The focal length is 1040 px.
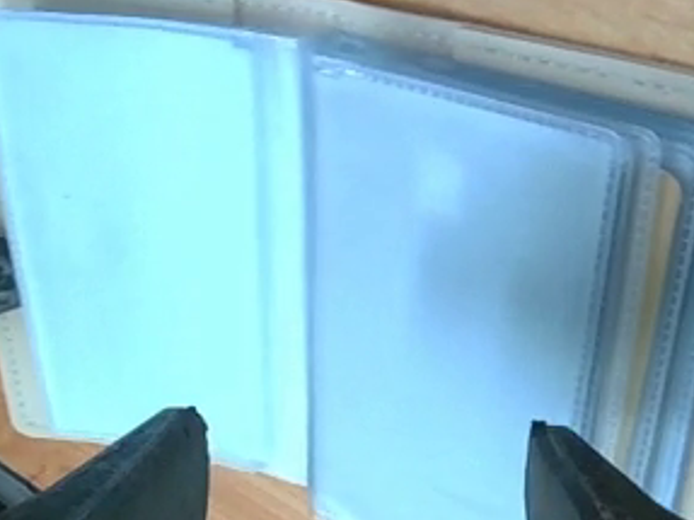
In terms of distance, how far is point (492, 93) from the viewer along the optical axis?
154 mm

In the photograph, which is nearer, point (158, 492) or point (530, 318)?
point (158, 492)

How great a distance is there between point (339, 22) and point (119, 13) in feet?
0.12

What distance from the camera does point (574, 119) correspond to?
5.71 inches

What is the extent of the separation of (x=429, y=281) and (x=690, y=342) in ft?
0.14

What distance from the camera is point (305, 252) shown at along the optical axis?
18.2 centimetres

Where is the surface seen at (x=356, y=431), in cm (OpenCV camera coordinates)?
(0.2, 3.2, 19.0)

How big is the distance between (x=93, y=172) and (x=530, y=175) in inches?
3.30

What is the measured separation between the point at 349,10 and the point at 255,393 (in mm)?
77

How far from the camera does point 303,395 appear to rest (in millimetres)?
200

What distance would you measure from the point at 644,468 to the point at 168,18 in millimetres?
109

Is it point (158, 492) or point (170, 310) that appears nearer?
point (158, 492)

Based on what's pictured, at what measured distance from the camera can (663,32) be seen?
14.2 centimetres

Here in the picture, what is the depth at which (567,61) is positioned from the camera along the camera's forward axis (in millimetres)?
152

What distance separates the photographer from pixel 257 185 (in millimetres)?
183

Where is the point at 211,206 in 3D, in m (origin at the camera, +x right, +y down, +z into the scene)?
(-0.024, -0.009, 0.188)

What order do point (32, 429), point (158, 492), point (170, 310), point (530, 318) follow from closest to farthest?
point (158, 492) < point (530, 318) < point (170, 310) < point (32, 429)

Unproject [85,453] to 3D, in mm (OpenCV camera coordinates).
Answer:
(-72, 54, 290)

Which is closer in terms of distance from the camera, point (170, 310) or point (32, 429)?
point (170, 310)

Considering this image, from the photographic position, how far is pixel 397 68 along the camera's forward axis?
0.528 feet

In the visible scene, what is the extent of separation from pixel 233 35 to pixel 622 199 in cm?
6.9

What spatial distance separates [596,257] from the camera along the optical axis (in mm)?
149

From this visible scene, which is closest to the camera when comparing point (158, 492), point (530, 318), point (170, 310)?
point (158, 492)
